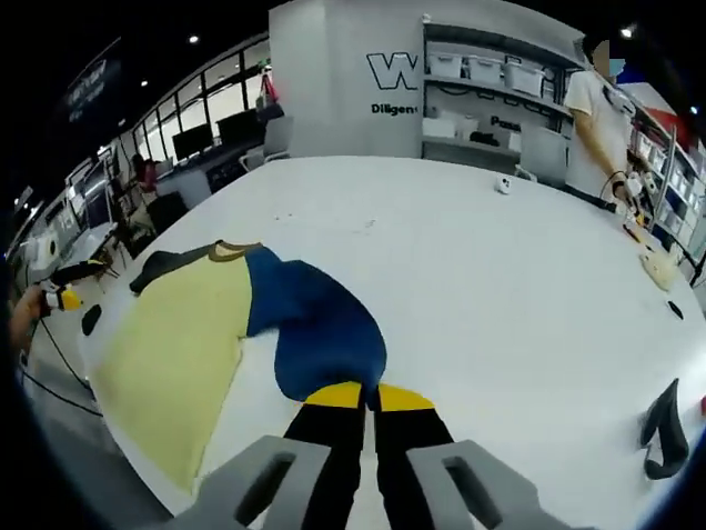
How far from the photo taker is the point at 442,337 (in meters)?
0.262

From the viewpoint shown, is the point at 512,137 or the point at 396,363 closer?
the point at 396,363

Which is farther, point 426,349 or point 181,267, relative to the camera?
point 181,267

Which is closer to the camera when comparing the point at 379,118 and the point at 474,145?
the point at 474,145

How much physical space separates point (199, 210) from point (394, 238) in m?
0.708

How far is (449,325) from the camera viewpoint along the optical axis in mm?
276

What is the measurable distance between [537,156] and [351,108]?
1.926 m

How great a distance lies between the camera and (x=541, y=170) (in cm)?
125.4

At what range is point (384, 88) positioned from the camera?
195.2cm

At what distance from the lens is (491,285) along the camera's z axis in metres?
0.320

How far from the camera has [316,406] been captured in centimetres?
8.2

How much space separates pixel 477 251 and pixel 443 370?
24.8 cm

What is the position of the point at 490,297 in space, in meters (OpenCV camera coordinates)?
(0.202, 0.046, 0.302)

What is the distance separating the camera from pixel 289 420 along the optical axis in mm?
198

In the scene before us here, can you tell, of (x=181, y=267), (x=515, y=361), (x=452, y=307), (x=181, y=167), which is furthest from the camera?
(x=181, y=167)

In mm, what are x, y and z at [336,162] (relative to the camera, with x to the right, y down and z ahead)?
(-70, -422, 901)

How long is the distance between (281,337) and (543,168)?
6.547 feet

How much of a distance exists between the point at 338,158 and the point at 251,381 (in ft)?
3.137

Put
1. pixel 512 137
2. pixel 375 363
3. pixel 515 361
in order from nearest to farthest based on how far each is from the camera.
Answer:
1. pixel 375 363
2. pixel 515 361
3. pixel 512 137

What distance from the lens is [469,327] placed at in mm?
268

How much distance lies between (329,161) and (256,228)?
557 millimetres

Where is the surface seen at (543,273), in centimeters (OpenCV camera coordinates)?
(34.7, 1.2, 32.4)

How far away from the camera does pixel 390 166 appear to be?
2.683 feet
